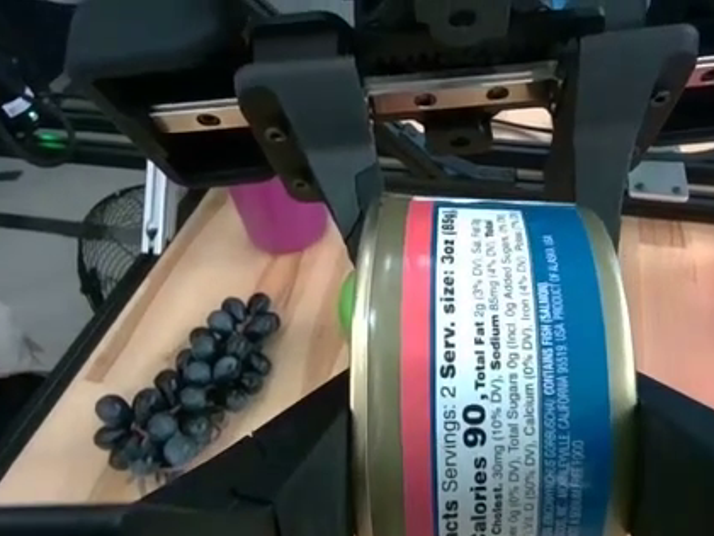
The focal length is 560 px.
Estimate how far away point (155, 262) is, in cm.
47.4
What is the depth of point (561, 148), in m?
0.144
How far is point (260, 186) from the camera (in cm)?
42.1
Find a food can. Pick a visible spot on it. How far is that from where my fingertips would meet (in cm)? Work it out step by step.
Where the fingertips would meet: pixel (494, 392), depth ≈ 10.9 cm
Food can: pixel (495, 370), depth ≈ 8.6 cm
Ahead = object depth - fingertip depth = 8.6 - 10.9 = -2.3 cm
Right of the fingertips ≈ -0.2 cm
Down from the fingertips ≈ -0.7 cm
Straight-line distance = √(ahead² + right² + down²) = √((-2.3)² + (-0.2)² + (-0.7)²) = 2.4 cm
